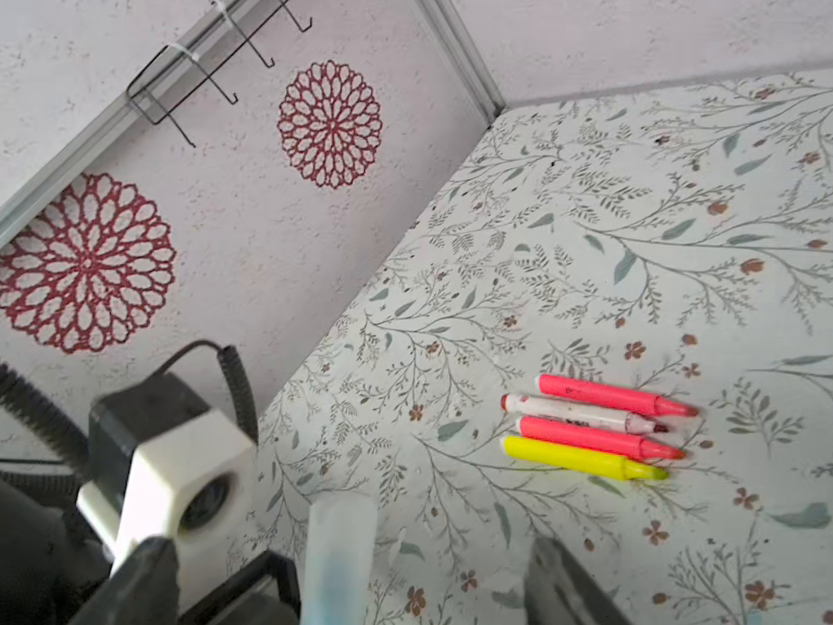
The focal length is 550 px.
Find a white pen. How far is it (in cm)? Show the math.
Location: (599, 417)
Opposite edges: (501, 400), (665, 428)
Size in pixels = sqrt((665 - 501)^2 + (428 - 400)^2) = 166 px
Real size ≈ 12.2 cm
Depth = focal length * real size / size in pixels = 550 * 12.2 / 166 = 40.4 cm
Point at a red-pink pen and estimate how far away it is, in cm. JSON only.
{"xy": [561, 386], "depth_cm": 44.3}
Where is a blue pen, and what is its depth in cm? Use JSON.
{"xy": [332, 584], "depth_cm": 12.1}
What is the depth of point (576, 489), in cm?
39.5
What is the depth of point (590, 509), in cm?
37.9
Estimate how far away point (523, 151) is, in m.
0.739
